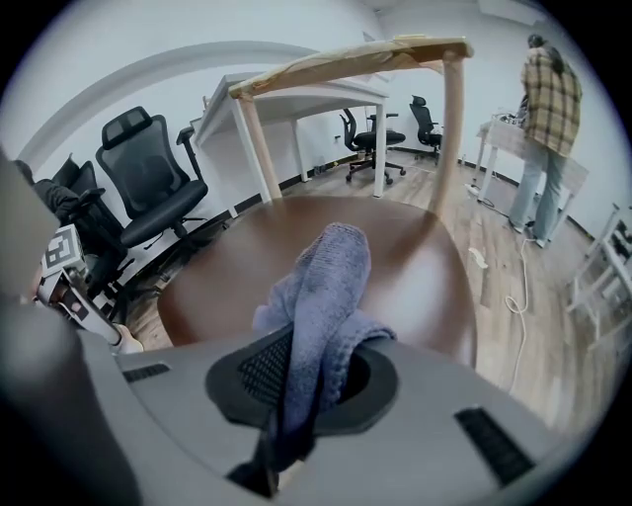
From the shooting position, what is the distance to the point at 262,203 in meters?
1.401

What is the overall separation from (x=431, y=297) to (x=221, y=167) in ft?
4.828

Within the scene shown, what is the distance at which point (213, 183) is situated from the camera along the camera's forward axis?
106.8 centimetres

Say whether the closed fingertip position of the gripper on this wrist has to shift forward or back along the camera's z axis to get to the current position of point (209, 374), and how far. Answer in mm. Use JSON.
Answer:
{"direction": "back", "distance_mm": 64}

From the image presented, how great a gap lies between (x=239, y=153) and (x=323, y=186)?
0.851m

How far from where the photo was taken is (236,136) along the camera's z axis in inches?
39.30

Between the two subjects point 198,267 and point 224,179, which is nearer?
point 198,267

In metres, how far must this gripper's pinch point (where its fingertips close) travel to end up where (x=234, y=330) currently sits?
0.075

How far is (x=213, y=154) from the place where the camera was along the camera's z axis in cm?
95.4

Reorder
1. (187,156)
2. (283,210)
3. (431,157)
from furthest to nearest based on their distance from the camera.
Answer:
(431,157), (187,156), (283,210)

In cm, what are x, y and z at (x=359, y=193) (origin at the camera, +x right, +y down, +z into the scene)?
(44.6, -52.0, 120.5)

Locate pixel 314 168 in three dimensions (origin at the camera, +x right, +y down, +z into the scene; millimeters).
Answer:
(75, -1047, 1700)

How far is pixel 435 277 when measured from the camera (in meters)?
0.126

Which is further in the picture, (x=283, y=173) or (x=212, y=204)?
(x=283, y=173)

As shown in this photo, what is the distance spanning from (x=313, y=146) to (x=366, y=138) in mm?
665

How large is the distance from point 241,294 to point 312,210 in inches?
7.19

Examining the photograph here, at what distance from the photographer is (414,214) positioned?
8.08 inches

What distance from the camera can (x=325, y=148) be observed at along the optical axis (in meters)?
1.674

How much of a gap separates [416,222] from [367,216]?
74mm

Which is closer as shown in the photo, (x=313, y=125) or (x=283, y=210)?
(x=283, y=210)

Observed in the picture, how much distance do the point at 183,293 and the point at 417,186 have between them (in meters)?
1.740

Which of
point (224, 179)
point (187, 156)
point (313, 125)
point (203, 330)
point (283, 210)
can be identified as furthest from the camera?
point (313, 125)

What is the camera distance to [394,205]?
0.234 m

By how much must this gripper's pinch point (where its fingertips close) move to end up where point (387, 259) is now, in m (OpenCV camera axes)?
(0.097, -0.046, 0.051)

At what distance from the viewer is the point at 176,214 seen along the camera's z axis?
0.538 m

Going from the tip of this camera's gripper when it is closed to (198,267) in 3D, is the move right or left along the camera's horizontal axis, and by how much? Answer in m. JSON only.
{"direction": "left", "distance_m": 0.171}

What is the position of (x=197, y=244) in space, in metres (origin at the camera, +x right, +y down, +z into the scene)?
(-0.718, -0.056, 0.844)
